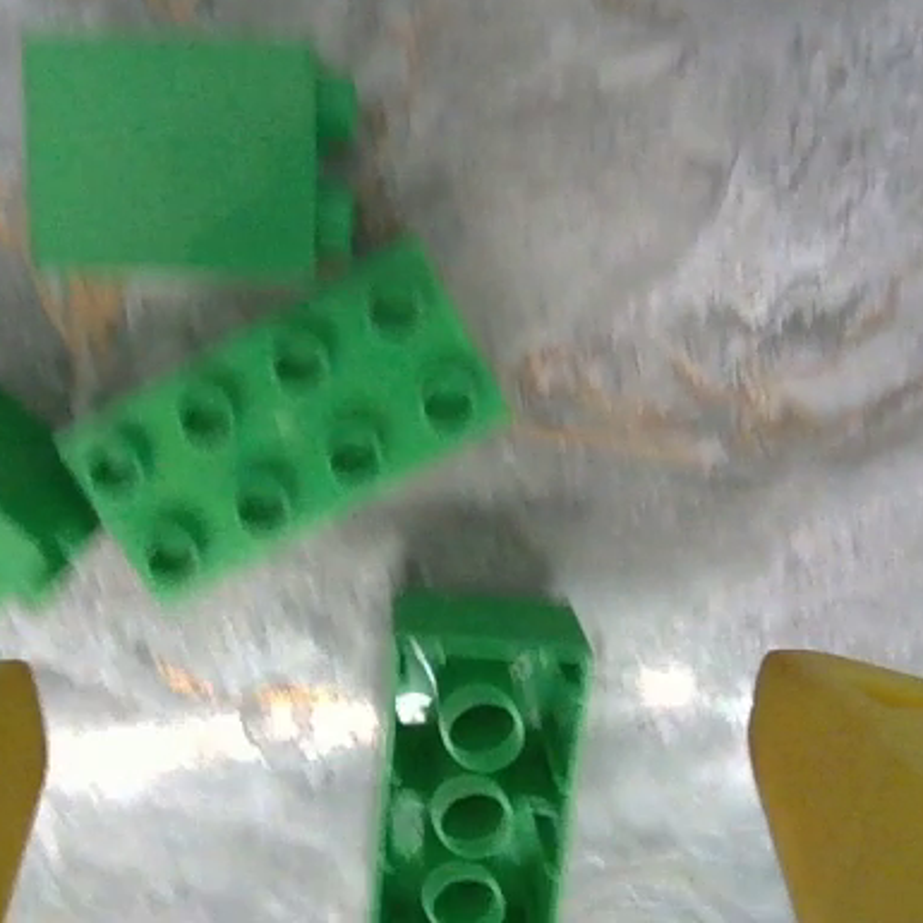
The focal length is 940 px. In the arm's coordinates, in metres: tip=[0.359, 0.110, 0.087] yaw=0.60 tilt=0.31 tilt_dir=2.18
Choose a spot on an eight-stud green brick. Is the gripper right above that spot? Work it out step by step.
Eight-stud green brick: at (279, 420)
Spot straight below the gripper: (397, 499)
Offset right in the image ≈ -0.018 m
Offset up in the image ≈ 0.018 m
Image right, in the arm's axes = (cos(yaw), sin(yaw)) = (cos(0.60), sin(0.60)) = (0.825, 0.565)
Image up, in the arm's axes = (-sin(yaw), cos(yaw)) = (-0.565, 0.825)
Move = offset right × image right + offset up × image up = -0.018 × (0.825, 0.565) + 0.018 × (-0.565, 0.825) = (-0.025, 0.005) m
New position = tip + move = (0.359, 0.110) + (-0.025, 0.005) = (0.334, 0.115) m
Distance to move = √((-0.025)² + 0.005²) = 0.025 m
Lined up (within 0.02 m)? 0.025 ≥ 0.02, so no
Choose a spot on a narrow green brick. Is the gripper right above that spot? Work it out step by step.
Narrow green brick: at (483, 756)
Spot straight below the gripper: (397, 499)
Offset right in the image ≈ 0.013 m
Offset up in the image ≈ -0.036 m
Image right, in the arm's axes = (cos(yaw), sin(yaw)) = (cos(0.60), sin(0.60)) = (0.825, 0.565)
Image up, in the arm's axes = (-sin(yaw), cos(yaw)) = (-0.565, 0.825)
Move = offset right × image right + offset up × image up = 0.013 × (0.825, 0.565) + (-0.036) × (-0.565, 0.825) = (0.031, -0.022) m
New position = tip + move = (0.359, 0.110) + (0.031, -0.022) = (0.390, 0.088) m
Distance to move = √(0.031² + (-0.022)²) = 0.038 m
Lined up (within 0.02 m)? 0.038 ≥ 0.02, so no
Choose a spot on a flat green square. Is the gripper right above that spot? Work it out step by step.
Flat green square: at (171, 157)
Spot straight below the gripper: (397, 499)
Offset right in the image ≈ -0.029 m
Offset up in the image ≈ 0.057 m
Image right, in the arm's axes = (cos(yaw), sin(yaw)) = (cos(0.60), sin(0.60)) = (0.825, 0.565)
Image up, in the arm's axes = (-sin(yaw), cos(yaw)) = (-0.565, 0.825)
Move = offset right × image right + offset up × image up = -0.029 × (0.825, 0.565) + 0.057 × (-0.565, 0.825) = (-0.056, 0.031) m
New position = tip + move = (0.359, 0.110) + (-0.056, 0.031) = (0.303, 0.141) m
Distance to move = √((-0.056)² + 0.031²) = 0.064 m
Lined up (within 0.02 m)? 0.064 ≥ 0.02, so no
